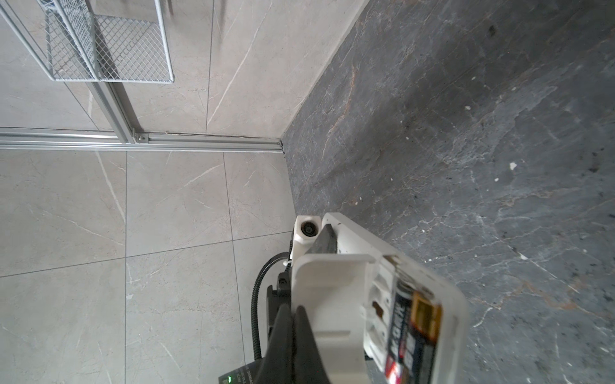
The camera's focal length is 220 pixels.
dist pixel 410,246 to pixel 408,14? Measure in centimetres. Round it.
29 cm
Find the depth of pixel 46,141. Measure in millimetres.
506 mm
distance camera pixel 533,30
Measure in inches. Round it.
7 in
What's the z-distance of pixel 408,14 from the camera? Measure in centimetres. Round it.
28 cm
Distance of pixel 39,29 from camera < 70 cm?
Yes
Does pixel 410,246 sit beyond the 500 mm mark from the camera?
No
